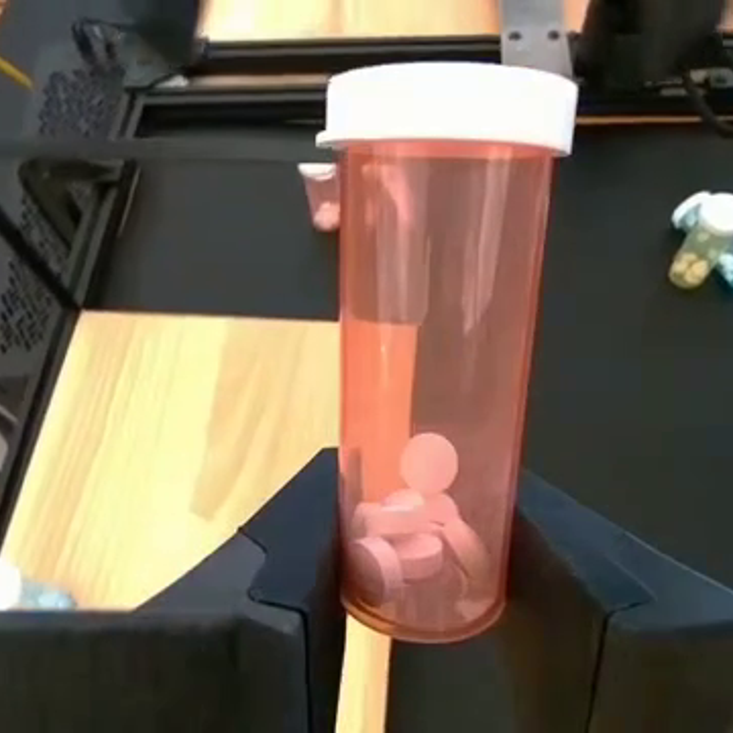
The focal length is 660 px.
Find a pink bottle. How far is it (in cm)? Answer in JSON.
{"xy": [450, 133], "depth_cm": 6.3}
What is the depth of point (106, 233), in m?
0.464
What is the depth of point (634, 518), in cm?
35.7
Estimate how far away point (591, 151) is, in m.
0.485
